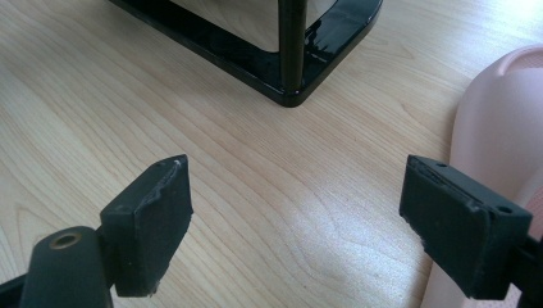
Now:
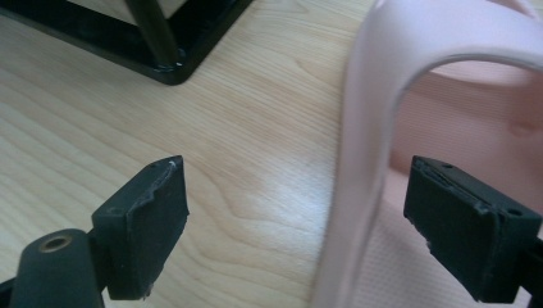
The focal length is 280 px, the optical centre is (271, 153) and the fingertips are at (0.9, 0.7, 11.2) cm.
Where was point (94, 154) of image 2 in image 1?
[216, 158]
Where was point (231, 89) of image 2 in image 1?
[339, 120]
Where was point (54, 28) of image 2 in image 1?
[187, 38]
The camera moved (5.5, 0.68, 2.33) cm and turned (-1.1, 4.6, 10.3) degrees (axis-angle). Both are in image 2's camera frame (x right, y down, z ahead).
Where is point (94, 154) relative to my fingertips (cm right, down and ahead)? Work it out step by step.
In image 1: (216, 158)
Lens distortion: small
Corrected for the turn = (216, 158) rotated by (1.1, -4.6, -10.3) degrees = (194, 165)
Disparity in x = 194 - 94 = 100 px
Pixels from centre = 194 - 271 = -77 px
Depth = (focal length · move right - pixels from centre · move ahead) / disparity = (280 · 5.5 - (-77) · 2.33) / 100 = (1540 - (-179.41)) / 100 = 1719.41 / 100 = 17.2 cm
Right of the camera = (x - centre x) · depth / focal length = (94 - 271) · 17.2 / 280 = -10.9 cm
Down from the camera = (y - centre y) · depth / focal length = (154 - 153) · 17.2 / 280 = 0.1 cm
Offset = (right, down, depth) - fingertips = (-10.9, 0.1, 17.2) - (0.9, 0.7, 11.2) = (-11.8, -0.6, 6.0) cm
Between the fingers? no
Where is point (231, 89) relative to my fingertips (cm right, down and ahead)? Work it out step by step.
In image 1: (339, 120)
Lens distortion: small
Corrected for the turn = (339, 120) rotated by (1.1, -4.6, -10.3) degrees = (309, 106)
Disparity in x = 309 - 231 = 78 px
Pixels from centre = 309 - 271 = 38 px
Depth = (focal length · move right - pixels from centre · move ahead) / disparity = (280 · 5.5 - 38 · 2.33) / 78 = (1540 - 88.54) / 78 = 1451.46 / 78 = 18.6 cm
Right of the camera = (x - centre x) · depth / focal length = (231 - 271) · 18.6 / 280 = -2.7 cm
Down from the camera = (y - centre y) · depth / focal length = (89 - 153) · 18.6 / 280 = -4.3 cm
Offset = (right, down, depth) - fingertips = (-2.7, -4.3, 18.6) - (0.9, 0.7, 11.2) = (-3.6, -5.0, 7.4) cm
Between the fingers? no
